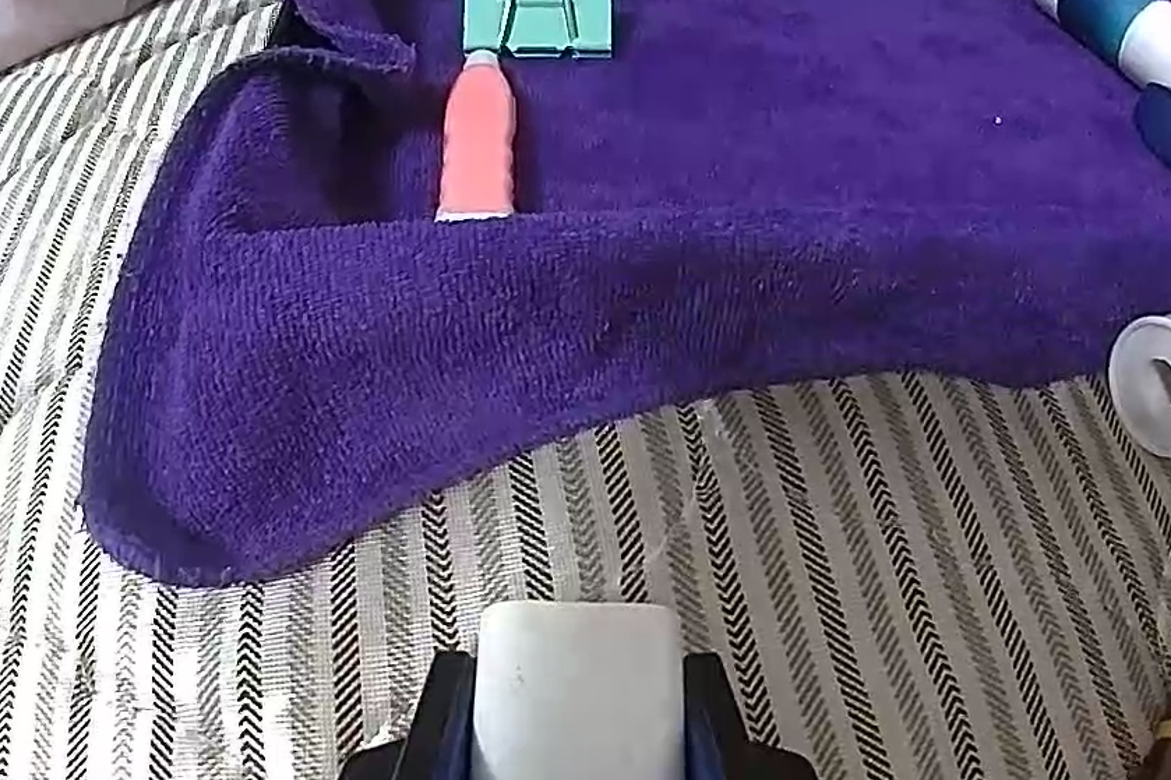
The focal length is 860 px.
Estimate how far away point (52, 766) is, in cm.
11.6
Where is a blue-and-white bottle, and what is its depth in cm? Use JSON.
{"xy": [1128, 18], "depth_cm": 22.8}
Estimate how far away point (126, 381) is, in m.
0.136
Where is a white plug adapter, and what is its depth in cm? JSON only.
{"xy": [577, 723], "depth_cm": 10.2}
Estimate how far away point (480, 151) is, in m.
0.176
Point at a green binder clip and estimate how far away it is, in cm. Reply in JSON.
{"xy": [542, 11], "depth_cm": 21.7}
